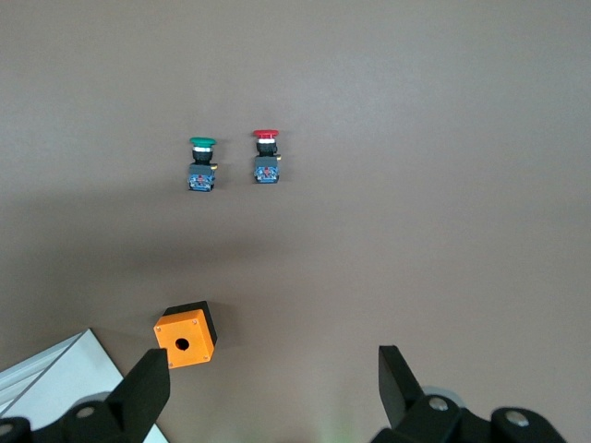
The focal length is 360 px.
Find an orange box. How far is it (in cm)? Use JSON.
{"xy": [186, 331], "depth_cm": 55.4}
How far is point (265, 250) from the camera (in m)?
0.590
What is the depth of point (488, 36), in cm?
51.8
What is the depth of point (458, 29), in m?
0.514
